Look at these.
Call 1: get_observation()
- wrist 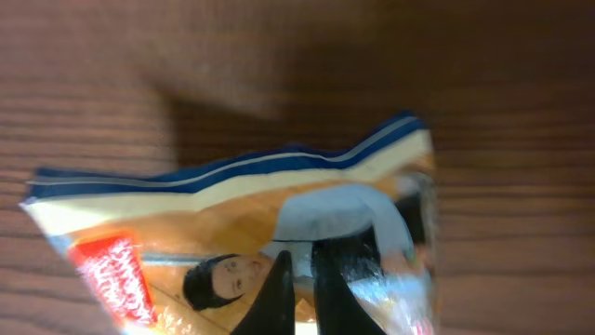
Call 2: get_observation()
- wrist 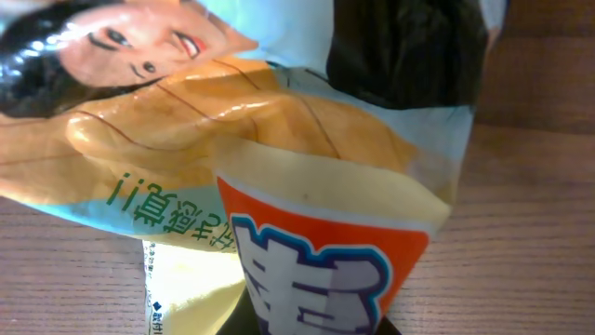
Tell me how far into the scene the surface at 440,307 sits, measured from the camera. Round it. Somewhere near 0.12 meters.
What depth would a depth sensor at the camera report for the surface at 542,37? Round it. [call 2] Approximately 0.09 meters.
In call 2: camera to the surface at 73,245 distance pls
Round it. It's 0.12 meters away.
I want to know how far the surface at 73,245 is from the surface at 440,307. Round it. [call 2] It's about 0.15 meters.
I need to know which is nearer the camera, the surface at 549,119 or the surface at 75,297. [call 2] The surface at 549,119 is closer to the camera.
